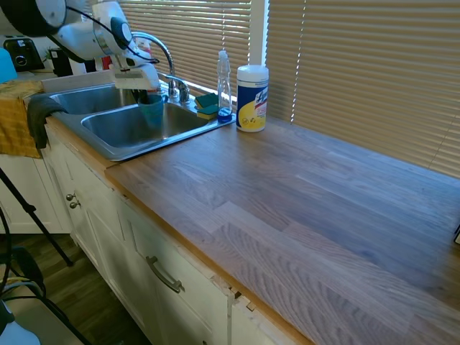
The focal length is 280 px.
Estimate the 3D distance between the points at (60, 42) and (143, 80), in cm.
23.9
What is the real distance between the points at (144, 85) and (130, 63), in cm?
7.6
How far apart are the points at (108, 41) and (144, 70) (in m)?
0.129
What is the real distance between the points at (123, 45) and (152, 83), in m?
0.136
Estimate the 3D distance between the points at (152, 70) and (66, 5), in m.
0.344
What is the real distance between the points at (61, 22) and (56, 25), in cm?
2.6
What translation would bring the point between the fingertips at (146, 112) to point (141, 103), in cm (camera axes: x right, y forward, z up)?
-0.7, -3.4, 2.5
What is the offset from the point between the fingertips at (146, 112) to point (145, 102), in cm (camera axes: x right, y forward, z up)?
0.5, -3.3, 2.8
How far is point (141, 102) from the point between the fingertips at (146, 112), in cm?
4.5
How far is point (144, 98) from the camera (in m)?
0.955
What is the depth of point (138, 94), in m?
0.946
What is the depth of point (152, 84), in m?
0.871
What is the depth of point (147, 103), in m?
0.974
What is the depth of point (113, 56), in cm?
85.0
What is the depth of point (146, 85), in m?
0.882
